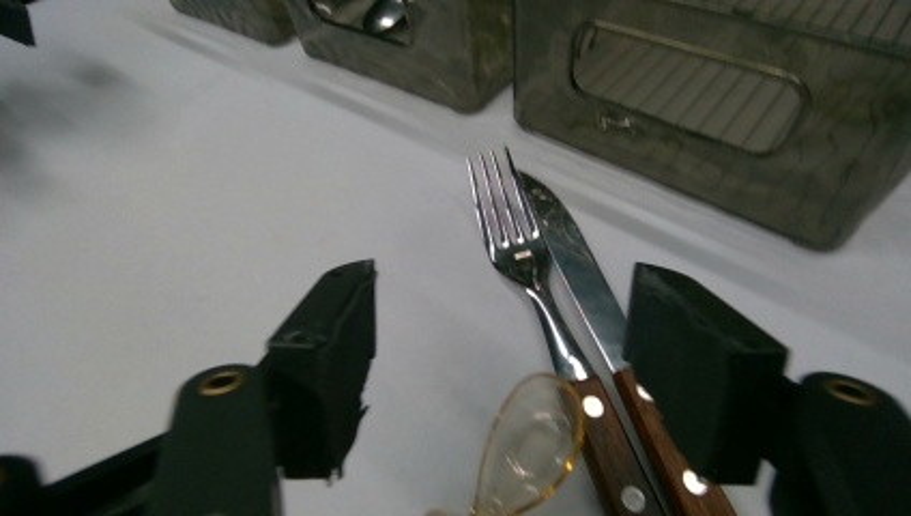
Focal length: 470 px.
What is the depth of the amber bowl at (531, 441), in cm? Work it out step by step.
Physical size ≈ 2.5 cm
Edge pixels: (487, 441), (558, 490)
Apparent size = √((558 - 487)² + (490 - 441)²) = 86 px
Distance from the camera = focal length × physical size / apparent size = 470 × 2.5 / 86 = 13.7 cm
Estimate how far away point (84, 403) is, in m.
0.177
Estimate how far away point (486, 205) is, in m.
0.209
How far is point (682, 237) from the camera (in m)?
0.185
